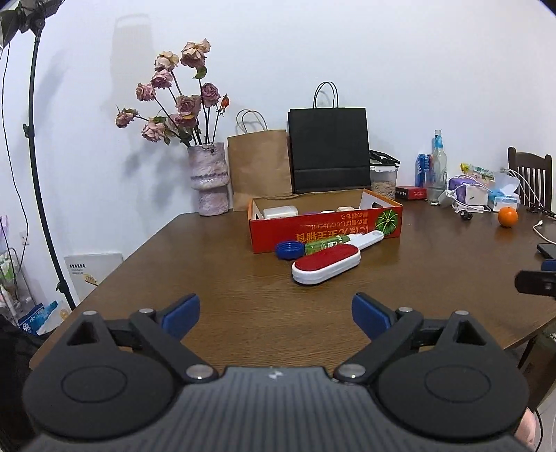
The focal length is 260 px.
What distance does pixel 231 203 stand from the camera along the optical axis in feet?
3.066

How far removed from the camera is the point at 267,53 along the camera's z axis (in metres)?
0.787

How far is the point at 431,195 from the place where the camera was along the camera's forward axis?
80.2 centimetres

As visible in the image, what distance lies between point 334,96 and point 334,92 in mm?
17

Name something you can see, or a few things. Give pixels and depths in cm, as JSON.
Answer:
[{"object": "lint brush", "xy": [327, 266], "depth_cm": 39.0}, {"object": "red box", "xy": [325, 223], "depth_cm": 51.2}]

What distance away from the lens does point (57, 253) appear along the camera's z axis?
104.0 centimetres

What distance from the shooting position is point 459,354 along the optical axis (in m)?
0.056

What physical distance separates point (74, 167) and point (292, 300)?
1174mm

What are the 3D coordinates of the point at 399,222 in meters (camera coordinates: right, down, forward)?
(0.271, -0.020, 0.528)

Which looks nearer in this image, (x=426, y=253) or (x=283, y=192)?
(x=426, y=253)

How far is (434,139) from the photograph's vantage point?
870 millimetres

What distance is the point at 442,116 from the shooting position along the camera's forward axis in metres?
0.840

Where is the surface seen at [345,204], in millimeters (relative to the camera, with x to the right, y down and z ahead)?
(200, -79, 739)

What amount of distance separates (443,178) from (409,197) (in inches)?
7.16

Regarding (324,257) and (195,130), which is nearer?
(324,257)

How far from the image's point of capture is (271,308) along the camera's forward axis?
1.124 ft

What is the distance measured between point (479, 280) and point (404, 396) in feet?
1.378

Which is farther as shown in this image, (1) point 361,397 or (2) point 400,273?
(2) point 400,273
